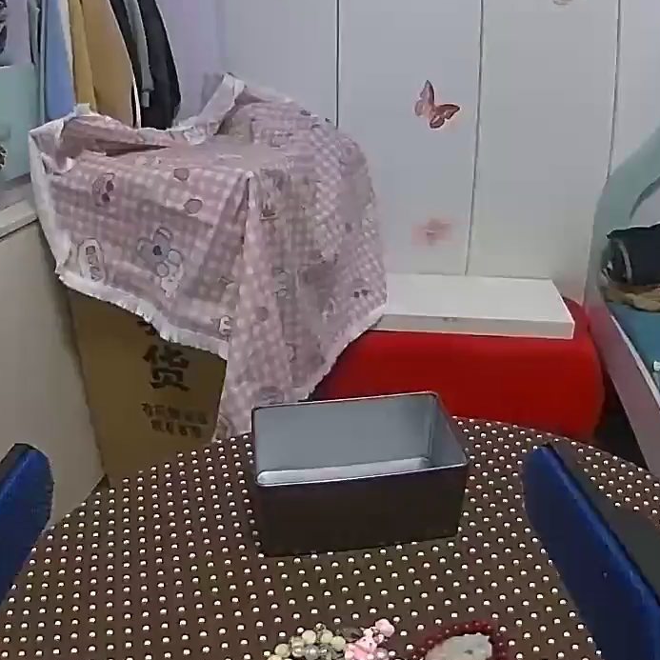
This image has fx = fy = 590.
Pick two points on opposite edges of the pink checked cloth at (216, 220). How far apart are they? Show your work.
Real span ≈ 74.5 cm
Edge pixels: (114, 118), (344, 347)
Span in the image = sqrt((344 - 114)^2 + (347 - 118)^2) = 325 px
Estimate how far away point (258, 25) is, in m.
1.561
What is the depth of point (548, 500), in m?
0.097
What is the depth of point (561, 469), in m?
0.096
